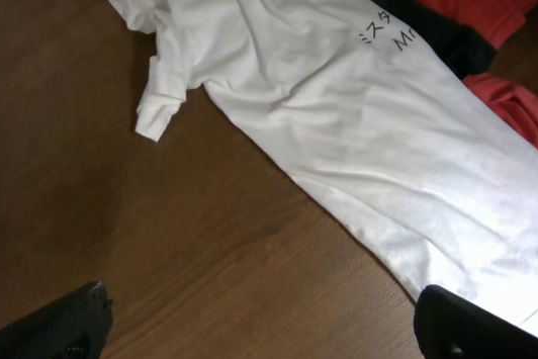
Input: Still short of the white T-shirt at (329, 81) after the jaws advance 19 in straight ahead? Return JSON.
Output: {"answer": false}
Input: to point at the black garment at (465, 52) how must the gripper move in left right and up down
Give it in inches. Return JSON. Use signs: + is right and down.
Output: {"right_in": 7.7, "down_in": -2.1}
Input: With 20 in more along my pointing direction, would I still be short of the red garment at (520, 107)? Return JSON.
Output: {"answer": false}
Input: State whether the white T-shirt appears left or right of the gripper. Return JSON.
Output: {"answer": "right"}
Input: does the gripper need to shift left to line up with the red garment at (520, 107)
Return JSON.
Output: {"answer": false}
Input: I'd like the distance from the camera to the black garment at (465, 52). Give it in inches. Return JSON.
Output: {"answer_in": 12.4}
